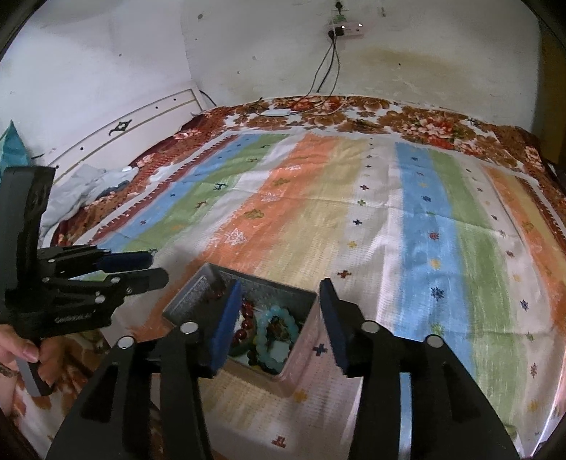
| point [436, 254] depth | 29.1 cm |
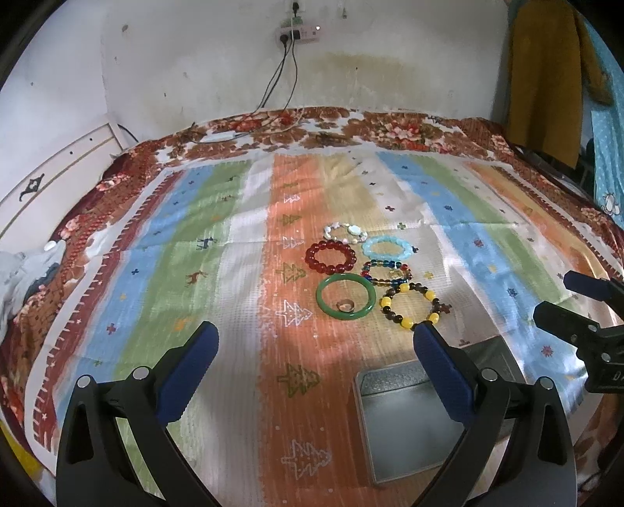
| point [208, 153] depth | 73.6 cm |
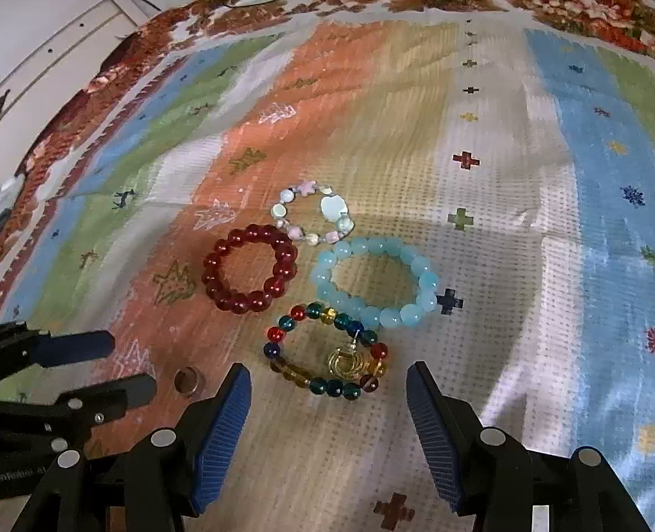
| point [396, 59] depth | 34.7 cm |
